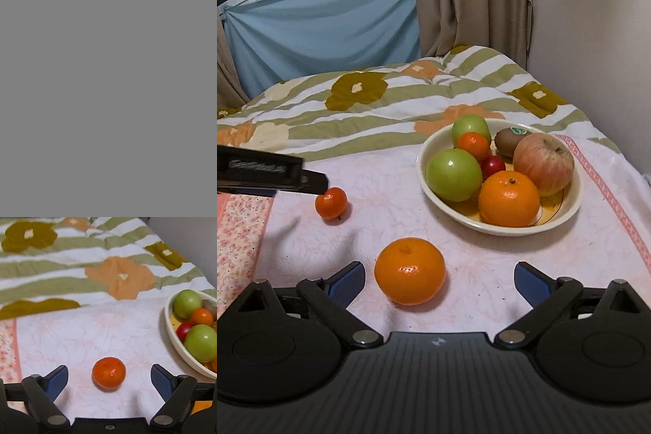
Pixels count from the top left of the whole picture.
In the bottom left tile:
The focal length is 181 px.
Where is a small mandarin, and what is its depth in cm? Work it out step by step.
Position in the image: (109, 373)
Edges: (91, 374), (126, 374)
Span in pixels = 126 - 91 = 35 px
Actual span: about 3.9 cm
Distance from the camera = focal length * actual span / span in pixels = 181 * 3.9 / 35 = 20.2 cm
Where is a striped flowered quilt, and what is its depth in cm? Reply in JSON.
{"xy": [40, 261], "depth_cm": 61.2}
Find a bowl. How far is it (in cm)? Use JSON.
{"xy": [169, 328], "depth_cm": 25.6}
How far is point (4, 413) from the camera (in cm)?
5.9
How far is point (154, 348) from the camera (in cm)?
26.6
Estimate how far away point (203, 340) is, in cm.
22.1
